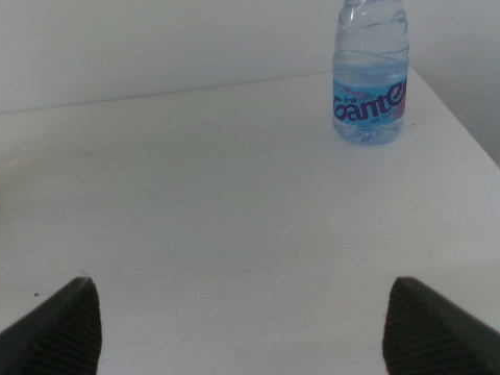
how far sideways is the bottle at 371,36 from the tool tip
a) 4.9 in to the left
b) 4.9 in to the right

b)

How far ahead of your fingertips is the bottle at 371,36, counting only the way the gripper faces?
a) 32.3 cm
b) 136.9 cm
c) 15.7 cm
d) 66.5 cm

a)

